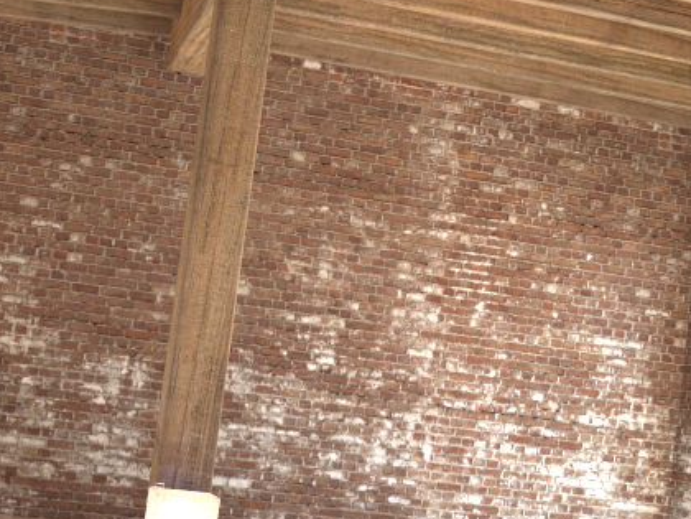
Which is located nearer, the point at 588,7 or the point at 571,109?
the point at 588,7

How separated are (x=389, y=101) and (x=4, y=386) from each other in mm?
3346

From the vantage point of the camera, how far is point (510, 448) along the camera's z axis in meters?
10.5

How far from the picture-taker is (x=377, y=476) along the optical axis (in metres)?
10.3

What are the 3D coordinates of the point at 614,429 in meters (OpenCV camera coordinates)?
(2.01, 1.26, 10.73)

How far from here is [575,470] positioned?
34.9 feet

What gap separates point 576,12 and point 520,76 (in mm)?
1736

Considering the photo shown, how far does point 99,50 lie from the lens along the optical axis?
10.0m

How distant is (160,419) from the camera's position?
750 centimetres

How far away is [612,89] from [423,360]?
7.64ft

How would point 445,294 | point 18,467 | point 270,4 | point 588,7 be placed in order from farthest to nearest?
1. point 445,294
2. point 18,467
3. point 588,7
4. point 270,4

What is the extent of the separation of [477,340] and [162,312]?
7.53 ft

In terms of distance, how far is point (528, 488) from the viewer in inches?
415

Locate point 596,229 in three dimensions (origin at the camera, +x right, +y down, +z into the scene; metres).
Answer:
(1.87, -0.22, 10.80)

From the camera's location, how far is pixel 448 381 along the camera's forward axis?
1045 cm

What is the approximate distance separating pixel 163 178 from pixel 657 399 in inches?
158

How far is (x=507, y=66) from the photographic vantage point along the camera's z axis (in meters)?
10.0

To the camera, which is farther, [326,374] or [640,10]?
[326,374]

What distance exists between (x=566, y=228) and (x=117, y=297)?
10.9 feet

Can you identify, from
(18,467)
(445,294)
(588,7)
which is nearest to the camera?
(588,7)

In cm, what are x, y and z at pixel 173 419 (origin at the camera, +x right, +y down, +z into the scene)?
(-87, 81, 736)

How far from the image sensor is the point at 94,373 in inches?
389
